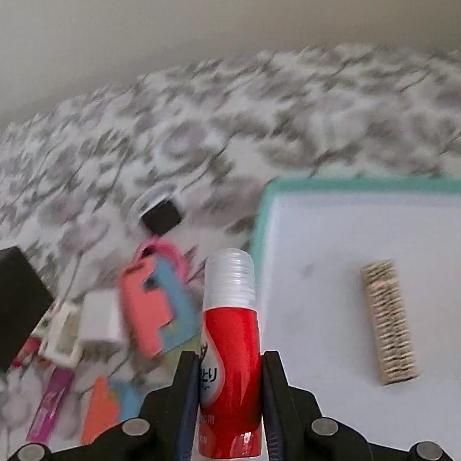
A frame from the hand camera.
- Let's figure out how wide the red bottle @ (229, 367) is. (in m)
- 0.018 m
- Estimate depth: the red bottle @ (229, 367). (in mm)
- 106 mm
